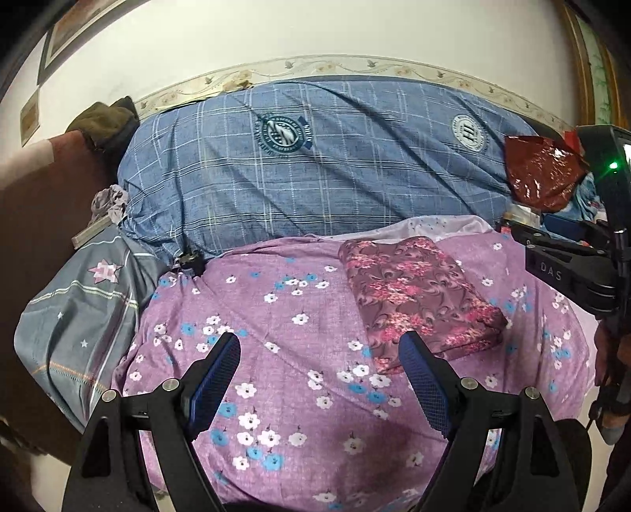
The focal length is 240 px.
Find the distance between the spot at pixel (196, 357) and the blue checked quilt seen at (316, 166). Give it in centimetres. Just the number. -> 49.9
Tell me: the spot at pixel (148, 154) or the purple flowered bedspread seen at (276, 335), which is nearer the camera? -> purple flowered bedspread seen at (276, 335)
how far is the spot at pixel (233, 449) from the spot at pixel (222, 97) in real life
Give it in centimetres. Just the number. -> 80.1
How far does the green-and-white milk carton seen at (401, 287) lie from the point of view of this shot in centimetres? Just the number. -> not in frame
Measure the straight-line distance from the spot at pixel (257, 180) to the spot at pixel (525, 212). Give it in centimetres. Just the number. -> 78.1
